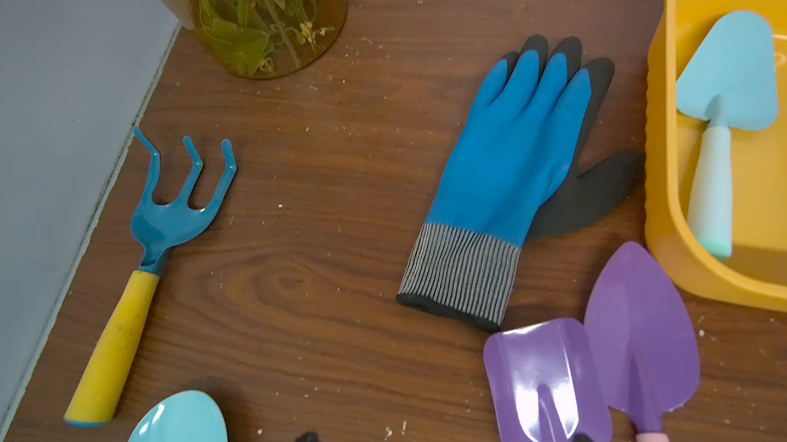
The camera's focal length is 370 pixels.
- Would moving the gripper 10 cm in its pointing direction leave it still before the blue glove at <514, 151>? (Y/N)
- Y
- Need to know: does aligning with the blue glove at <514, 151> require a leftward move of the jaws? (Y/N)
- N
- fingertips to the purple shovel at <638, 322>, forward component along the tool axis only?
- That'd be 0.131 m.
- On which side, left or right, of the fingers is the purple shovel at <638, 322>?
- My answer: right.
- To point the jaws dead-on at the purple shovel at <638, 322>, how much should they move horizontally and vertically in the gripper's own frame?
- Shift 0.133 m right and 0.076 m down.
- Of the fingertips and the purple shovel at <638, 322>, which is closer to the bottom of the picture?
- The fingertips are nearer the bottom of the picture than the purple shovel at <638, 322>.
